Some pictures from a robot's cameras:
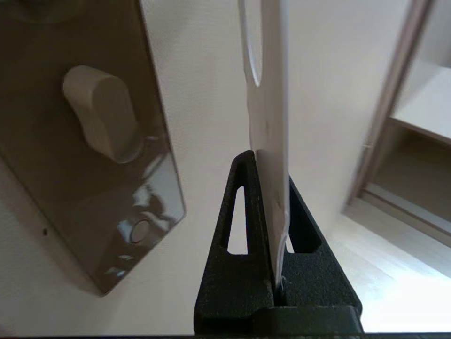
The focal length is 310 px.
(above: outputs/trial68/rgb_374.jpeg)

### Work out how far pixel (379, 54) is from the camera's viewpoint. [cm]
70.2 centimetres

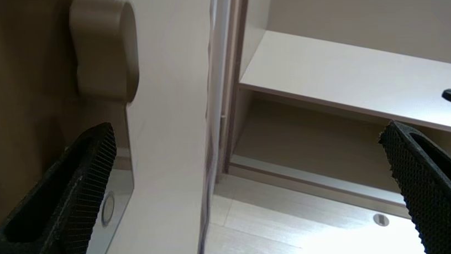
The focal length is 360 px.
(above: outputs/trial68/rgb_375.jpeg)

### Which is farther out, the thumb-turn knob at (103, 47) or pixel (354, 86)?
pixel (354, 86)

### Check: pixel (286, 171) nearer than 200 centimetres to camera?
yep

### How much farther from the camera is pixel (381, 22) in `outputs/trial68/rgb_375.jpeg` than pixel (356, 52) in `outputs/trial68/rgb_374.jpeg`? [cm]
79.1 centimetres

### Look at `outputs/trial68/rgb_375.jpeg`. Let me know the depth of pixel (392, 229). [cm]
129.3 centimetres

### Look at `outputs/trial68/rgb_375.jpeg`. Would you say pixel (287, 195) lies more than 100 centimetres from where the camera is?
yep

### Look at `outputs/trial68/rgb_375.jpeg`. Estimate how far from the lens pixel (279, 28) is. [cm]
149.1 centimetres

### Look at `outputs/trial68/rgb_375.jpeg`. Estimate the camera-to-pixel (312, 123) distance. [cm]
156.3 centimetres

